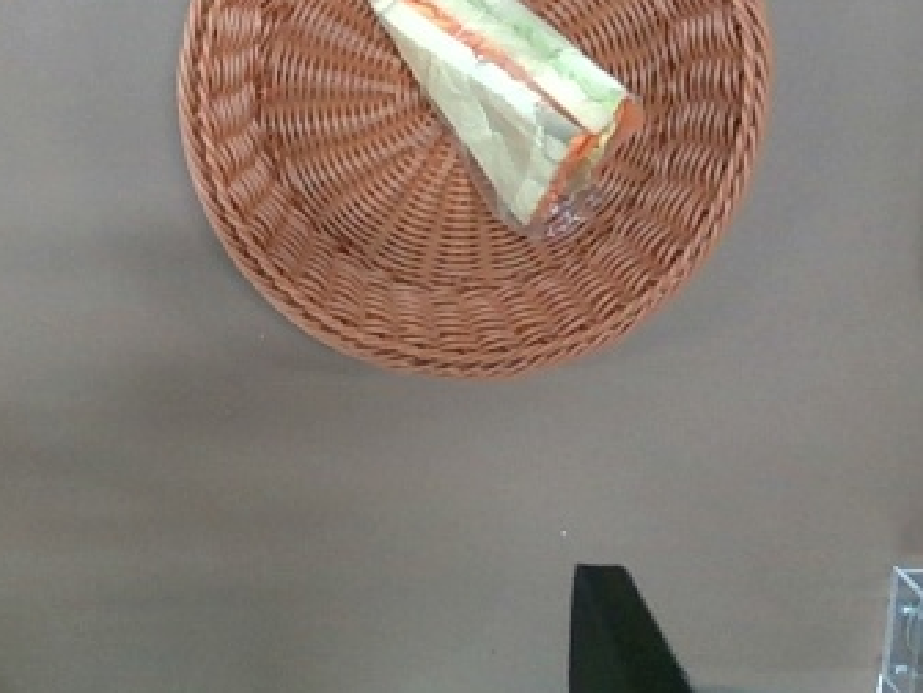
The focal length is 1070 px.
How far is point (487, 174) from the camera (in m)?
0.527
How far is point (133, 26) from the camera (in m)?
0.568
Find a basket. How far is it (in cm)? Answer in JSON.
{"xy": [284, 158], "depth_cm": 57.4}
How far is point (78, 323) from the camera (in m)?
0.604
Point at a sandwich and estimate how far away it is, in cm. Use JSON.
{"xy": [506, 92], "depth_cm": 47.2}
